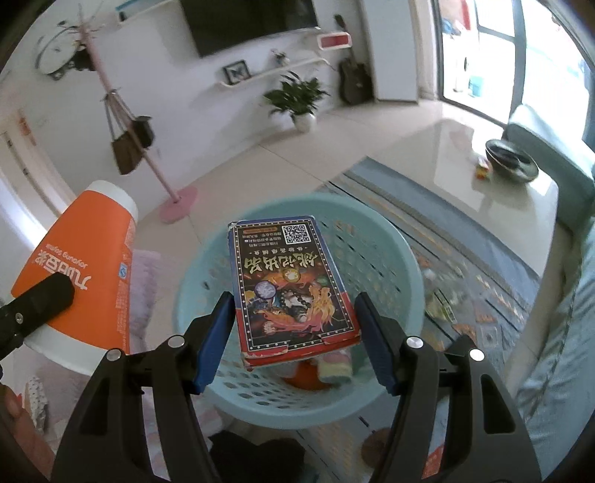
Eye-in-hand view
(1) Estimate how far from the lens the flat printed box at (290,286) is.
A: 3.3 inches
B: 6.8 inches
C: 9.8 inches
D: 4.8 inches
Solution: D
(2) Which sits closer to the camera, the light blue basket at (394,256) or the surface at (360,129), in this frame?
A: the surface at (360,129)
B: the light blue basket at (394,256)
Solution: B
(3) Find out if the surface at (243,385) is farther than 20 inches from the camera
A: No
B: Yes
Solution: A
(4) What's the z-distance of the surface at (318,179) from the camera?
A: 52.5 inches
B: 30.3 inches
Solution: A
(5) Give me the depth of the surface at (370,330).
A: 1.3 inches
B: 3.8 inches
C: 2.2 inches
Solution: B
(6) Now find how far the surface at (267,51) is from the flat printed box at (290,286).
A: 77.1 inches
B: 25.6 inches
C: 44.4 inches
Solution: A
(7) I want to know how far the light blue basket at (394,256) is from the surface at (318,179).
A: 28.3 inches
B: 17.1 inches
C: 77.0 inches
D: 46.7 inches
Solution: D
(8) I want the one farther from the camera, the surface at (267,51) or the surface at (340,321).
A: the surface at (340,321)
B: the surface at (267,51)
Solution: B
